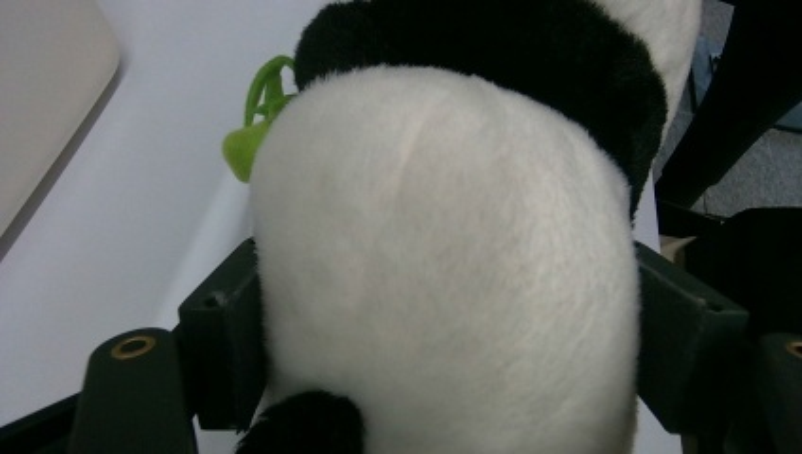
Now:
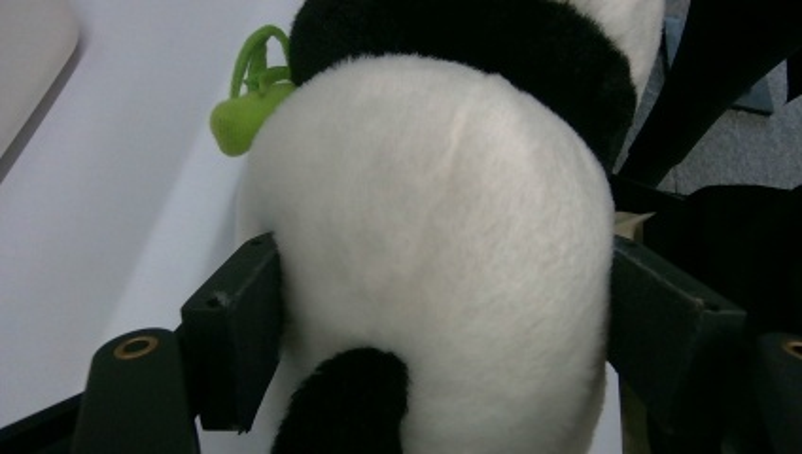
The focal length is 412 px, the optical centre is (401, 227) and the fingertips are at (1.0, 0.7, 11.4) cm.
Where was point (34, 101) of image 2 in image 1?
[75, 125]
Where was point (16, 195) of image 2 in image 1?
[53, 216]
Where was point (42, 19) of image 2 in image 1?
[86, 47]
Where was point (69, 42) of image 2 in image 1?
[108, 68]
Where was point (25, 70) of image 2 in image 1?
[68, 96]
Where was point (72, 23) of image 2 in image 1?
[113, 49]
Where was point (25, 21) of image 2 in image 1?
[71, 49]
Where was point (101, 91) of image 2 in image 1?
[138, 115]
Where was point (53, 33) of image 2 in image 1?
[96, 59]
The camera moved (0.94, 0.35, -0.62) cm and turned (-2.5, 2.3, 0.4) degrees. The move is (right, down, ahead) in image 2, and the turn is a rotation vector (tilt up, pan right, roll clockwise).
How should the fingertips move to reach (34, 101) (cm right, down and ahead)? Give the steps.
In image 1: (75, 125)
Lens distortion: small
With the camera's turn undone = (75, 125) rotated by (2.5, -2.3, -0.4) degrees = (42, 104)
Disparity in x = 42 − 34 = 8 px, too small to triangulate
Depth ≈ 22.0 cm
Right of the camera ≈ -19.8 cm
Down from the camera ≈ -6.8 cm
Offset = (right, down, depth) − fingertips = (-19.8, -6.8, 22.0) − (1.0, 0.7, 11.4) = (-20.8, -7.5, 10.6) cm
Between the fingers? no
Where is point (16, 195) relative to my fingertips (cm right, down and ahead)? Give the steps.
In image 1: (53, 216)
Lens distortion: small
With the camera's turn undone = (53, 216) rotated by (2.5, -2.3, -0.4) degrees = (23, 200)
Disparity in x = 23 − 16 = 7 px, too small to triangulate
Depth ≈ 20.8 cm
Right of the camera ≈ -19.6 cm
Down from the camera ≈ -1.6 cm
Offset = (right, down, depth) − fingertips = (-19.6, -1.6, 20.8) − (1.0, 0.7, 11.4) = (-20.6, -2.3, 9.4) cm
Between the fingers? no
